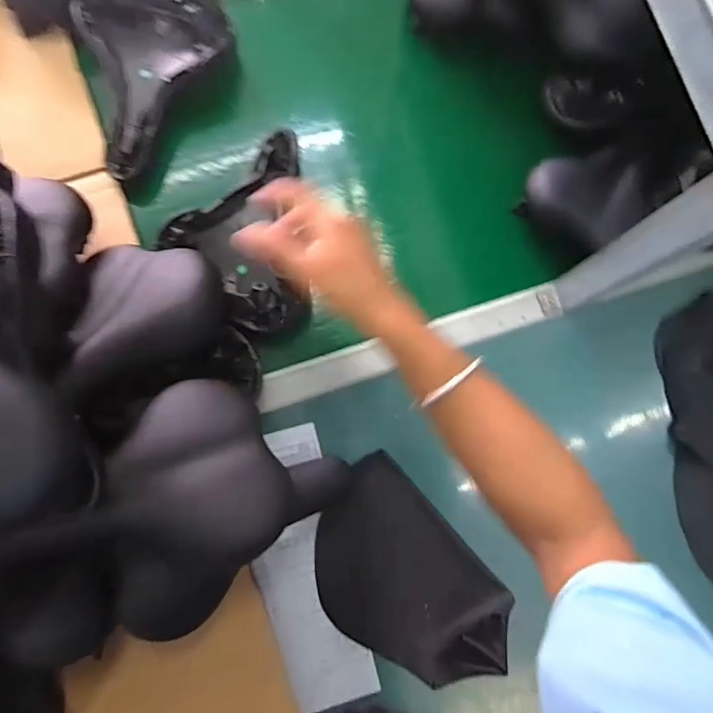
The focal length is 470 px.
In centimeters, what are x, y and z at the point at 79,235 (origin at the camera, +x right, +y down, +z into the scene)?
(-28.5, -12.4, 48.5)

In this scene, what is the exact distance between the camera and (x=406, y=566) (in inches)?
21.13

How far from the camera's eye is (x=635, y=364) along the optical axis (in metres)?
0.611

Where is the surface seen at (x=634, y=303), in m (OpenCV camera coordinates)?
(0.354, -0.067, 0.600)

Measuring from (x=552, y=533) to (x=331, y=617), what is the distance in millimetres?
305

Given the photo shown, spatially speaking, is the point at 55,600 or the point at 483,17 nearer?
the point at 55,600

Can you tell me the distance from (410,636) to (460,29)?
753mm

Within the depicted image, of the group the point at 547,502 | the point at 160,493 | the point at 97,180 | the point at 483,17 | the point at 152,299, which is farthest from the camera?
the point at 483,17

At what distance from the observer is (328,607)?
519mm

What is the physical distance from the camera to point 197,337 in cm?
50.9

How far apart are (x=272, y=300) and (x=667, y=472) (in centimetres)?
52.3

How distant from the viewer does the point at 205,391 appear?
0.428 m

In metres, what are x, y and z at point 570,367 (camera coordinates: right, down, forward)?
(0.306, 0.016, 0.676)

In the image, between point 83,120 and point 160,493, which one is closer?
point 160,493

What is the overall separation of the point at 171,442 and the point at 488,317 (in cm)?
38.3

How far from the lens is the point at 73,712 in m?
0.463

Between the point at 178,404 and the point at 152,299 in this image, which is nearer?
the point at 178,404

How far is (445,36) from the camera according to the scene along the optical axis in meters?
0.639

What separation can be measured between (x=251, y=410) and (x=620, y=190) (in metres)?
0.502

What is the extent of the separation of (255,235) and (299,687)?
462 millimetres

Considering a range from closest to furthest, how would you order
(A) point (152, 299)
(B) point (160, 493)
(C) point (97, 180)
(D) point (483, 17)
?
(B) point (160, 493)
(A) point (152, 299)
(C) point (97, 180)
(D) point (483, 17)

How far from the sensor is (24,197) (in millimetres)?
440

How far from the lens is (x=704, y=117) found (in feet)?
1.116
